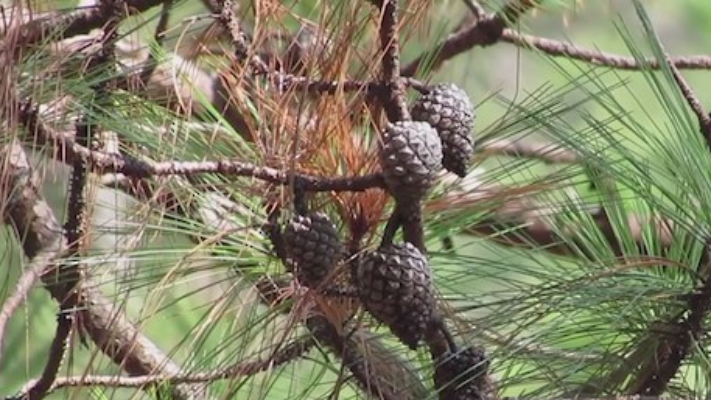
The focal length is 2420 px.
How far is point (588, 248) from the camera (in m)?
1.53
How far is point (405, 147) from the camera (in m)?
1.29
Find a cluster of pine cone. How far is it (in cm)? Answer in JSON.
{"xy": [400, 262], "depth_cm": 131.6}
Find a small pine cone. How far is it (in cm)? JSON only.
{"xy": [397, 290], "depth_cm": 131.6}
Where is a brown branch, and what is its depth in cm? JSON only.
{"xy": [184, 168], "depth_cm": 135.2}
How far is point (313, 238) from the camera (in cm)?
132.9
